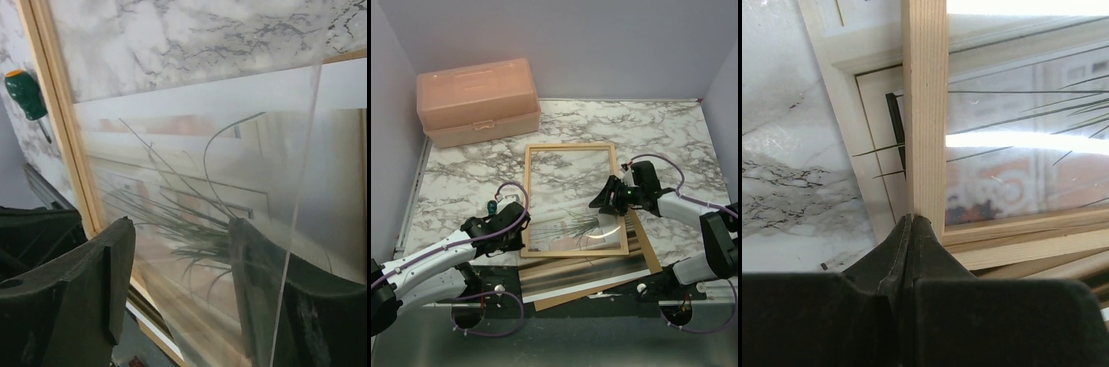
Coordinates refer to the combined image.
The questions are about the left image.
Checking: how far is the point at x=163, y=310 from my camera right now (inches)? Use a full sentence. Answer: The distance from the camera to the point at x=163, y=310 is 12.5 inches.
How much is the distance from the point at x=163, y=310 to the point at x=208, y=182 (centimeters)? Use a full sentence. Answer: The straight-line distance between the point at x=163, y=310 and the point at x=208, y=182 is 19.1 centimeters.
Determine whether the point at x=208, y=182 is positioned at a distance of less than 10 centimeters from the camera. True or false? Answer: false
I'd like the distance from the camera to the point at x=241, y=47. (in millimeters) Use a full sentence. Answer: The camera sees the point at x=241, y=47 at a depth of 135 millimeters.
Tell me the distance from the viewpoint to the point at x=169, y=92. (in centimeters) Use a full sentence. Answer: In this image, the depth of the point at x=169, y=92 is roughly 18.5 centimeters.
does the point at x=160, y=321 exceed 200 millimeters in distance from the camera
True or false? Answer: true
